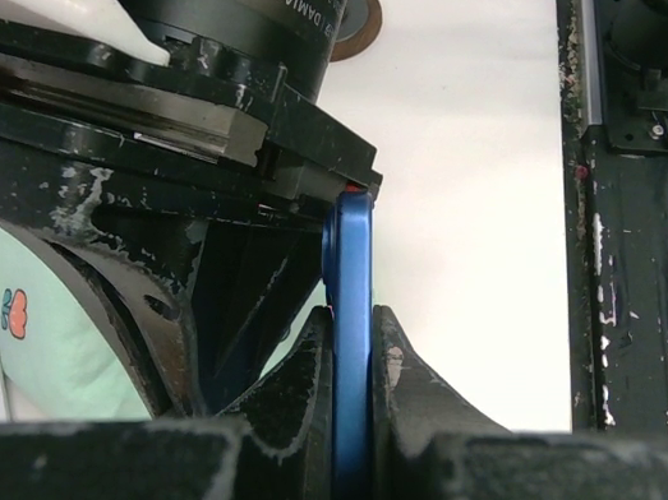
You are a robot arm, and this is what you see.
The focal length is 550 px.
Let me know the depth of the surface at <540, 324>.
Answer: 14.4 in, roughly.
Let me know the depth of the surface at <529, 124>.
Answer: 16.8 in, roughly.
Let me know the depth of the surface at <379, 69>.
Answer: 18.1 in, roughly.
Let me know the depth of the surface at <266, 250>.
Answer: 6.0 in, roughly.
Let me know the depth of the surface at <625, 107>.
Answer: 16.2 in, roughly.
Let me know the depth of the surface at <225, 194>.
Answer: 4.2 in, roughly.
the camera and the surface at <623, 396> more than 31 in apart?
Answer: No.
